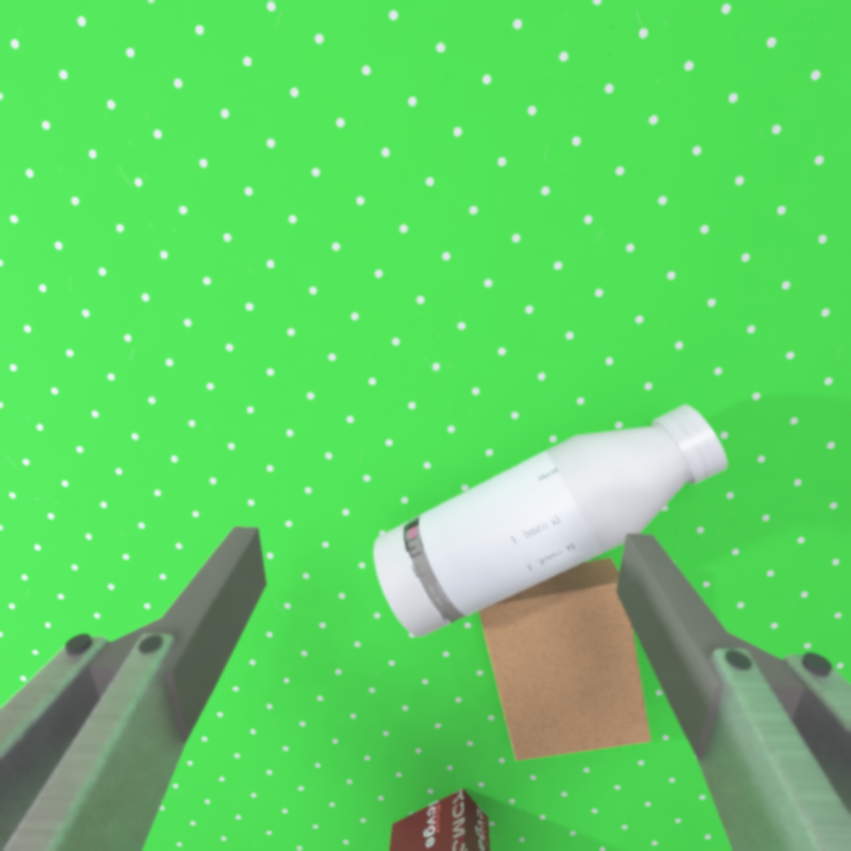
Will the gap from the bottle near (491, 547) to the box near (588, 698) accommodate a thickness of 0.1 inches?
yes

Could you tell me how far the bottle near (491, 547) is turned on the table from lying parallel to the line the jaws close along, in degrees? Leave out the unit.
30

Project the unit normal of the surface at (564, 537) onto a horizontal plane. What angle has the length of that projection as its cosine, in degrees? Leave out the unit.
89

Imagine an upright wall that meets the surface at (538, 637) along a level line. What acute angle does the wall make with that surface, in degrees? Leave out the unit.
90

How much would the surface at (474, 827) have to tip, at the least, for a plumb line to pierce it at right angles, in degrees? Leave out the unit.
90

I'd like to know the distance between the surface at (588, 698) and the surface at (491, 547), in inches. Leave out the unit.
4.3

